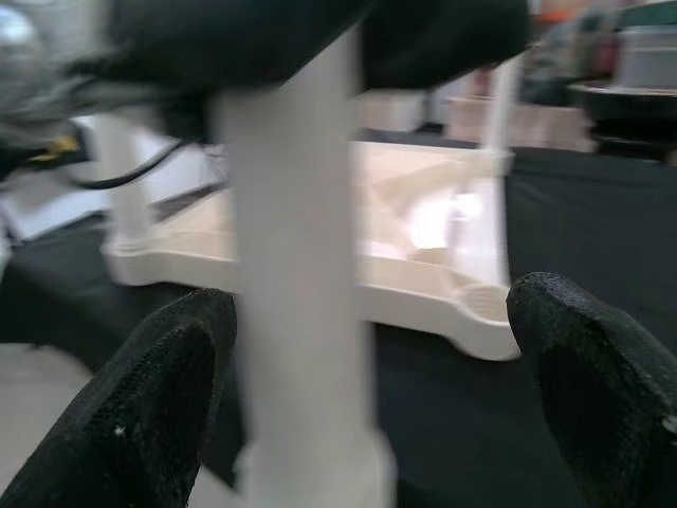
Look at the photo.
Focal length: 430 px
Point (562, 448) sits 8.0cm from the camera.
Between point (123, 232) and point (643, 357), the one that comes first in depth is point (643, 357).
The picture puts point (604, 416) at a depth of 6.7cm.
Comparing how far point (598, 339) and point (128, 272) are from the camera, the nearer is point (598, 339).
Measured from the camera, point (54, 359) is 45.5cm away.
